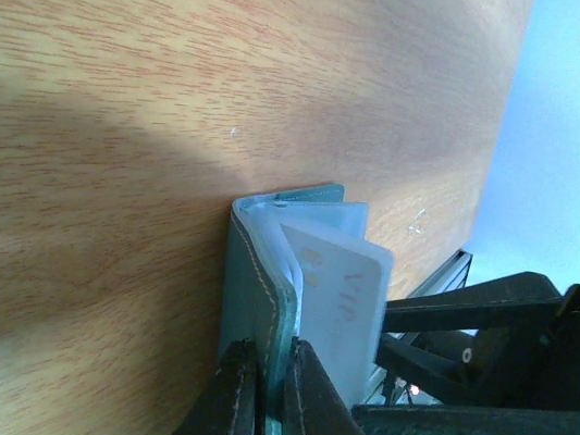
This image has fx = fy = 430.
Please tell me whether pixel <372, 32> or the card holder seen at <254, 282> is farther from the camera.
Pixel <372, 32>

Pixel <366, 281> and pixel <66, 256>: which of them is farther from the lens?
Pixel <366, 281>

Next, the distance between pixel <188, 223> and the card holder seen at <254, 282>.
34 millimetres

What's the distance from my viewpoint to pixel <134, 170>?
104 millimetres

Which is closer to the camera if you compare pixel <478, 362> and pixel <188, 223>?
Pixel <188, 223>

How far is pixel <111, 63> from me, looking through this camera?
91 millimetres

